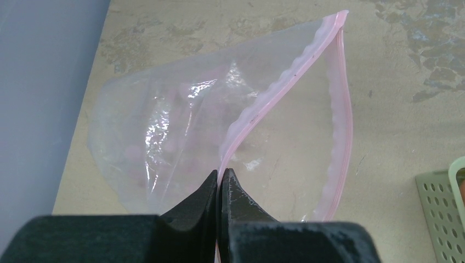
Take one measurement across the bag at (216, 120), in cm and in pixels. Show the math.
Physical size: about 42.5 cm
Edges: (89, 126), (351, 115)
Size in the image = sqrt((351 - 89)^2 + (126 - 115)^2) = 262 px
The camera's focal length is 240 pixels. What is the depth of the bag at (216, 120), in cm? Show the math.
Depth = focal length * physical size / size in the image = 240 * 42.5 / 262 = 38.9 cm
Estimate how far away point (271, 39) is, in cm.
37.3
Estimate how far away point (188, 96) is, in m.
0.379
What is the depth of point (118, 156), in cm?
38.5
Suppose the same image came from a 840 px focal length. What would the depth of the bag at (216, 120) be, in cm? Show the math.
Depth = focal length * physical size / size in the image = 840 * 42.5 / 262 = 136.3 cm
